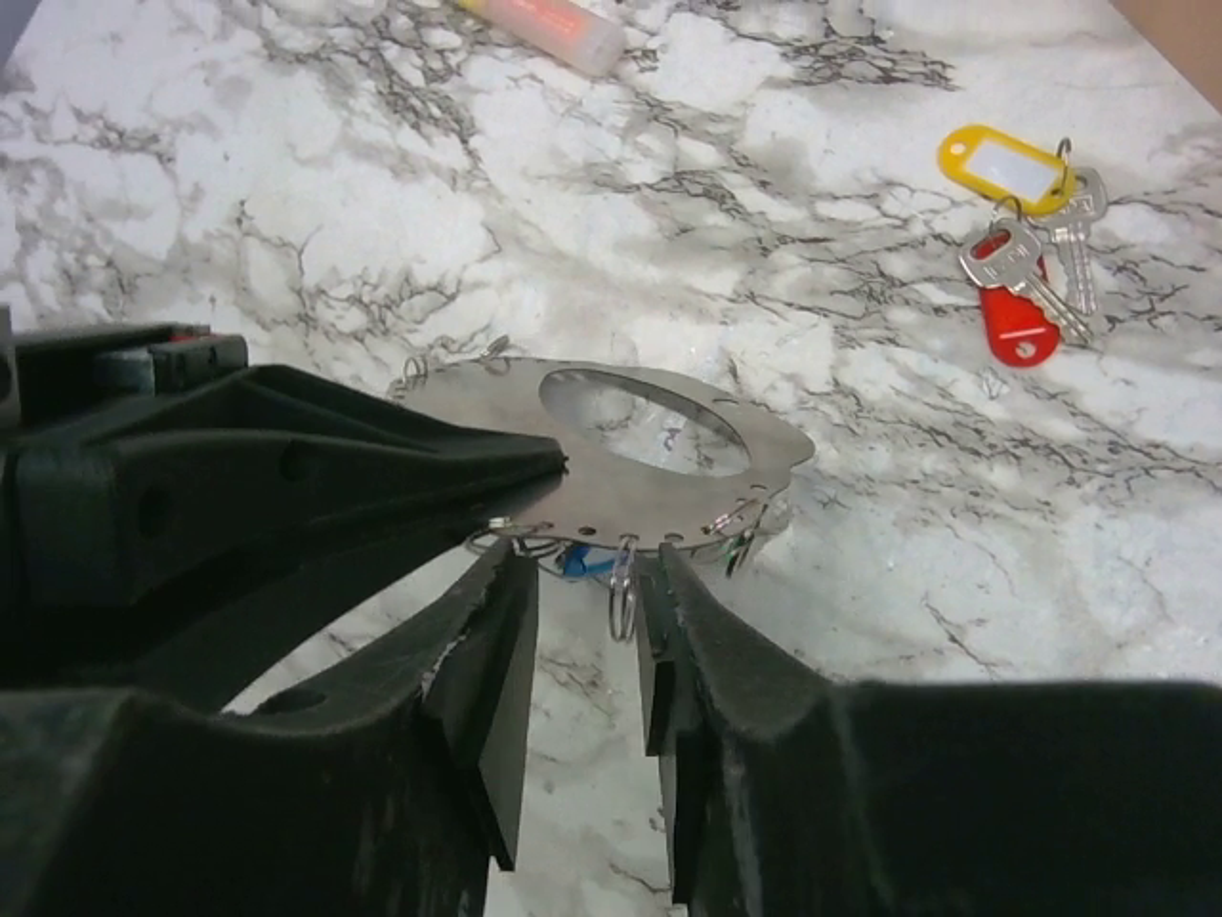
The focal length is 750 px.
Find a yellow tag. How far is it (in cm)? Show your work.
Location: (982, 157)
Opposite edges: (942, 142), (1069, 197)
Apparent size = √((1069 - 942)² + (197 - 142)²) = 138 px
True size ≈ 4.9 cm
Distance from the camera = focal length · true size / apparent size = 750 · 4.9 / 138 = 26.6 cm
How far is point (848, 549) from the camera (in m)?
0.262
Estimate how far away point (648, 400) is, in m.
0.296
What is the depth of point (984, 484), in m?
0.252
